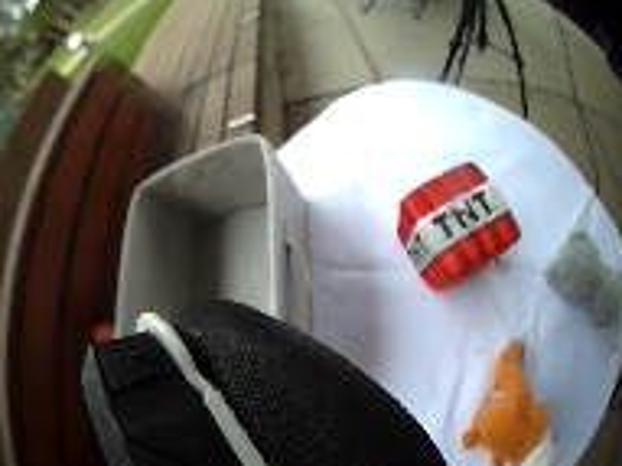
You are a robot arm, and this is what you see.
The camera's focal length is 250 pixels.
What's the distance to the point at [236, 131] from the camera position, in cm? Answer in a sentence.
The depth of the point at [236, 131] is 106.6 centimetres.
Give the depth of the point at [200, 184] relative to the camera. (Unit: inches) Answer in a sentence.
In camera coordinates, the point at [200, 184] has a depth of 14.7 inches.
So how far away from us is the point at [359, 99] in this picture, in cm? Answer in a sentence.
The estimated depth of the point at [359, 99] from the camera is 48.2 centimetres.
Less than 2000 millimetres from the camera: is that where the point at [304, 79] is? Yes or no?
Yes
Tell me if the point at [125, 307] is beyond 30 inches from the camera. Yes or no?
No
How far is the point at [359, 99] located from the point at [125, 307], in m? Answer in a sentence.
The 3D distance between the point at [359, 99] and the point at [125, 307] comes to 0.552 metres.
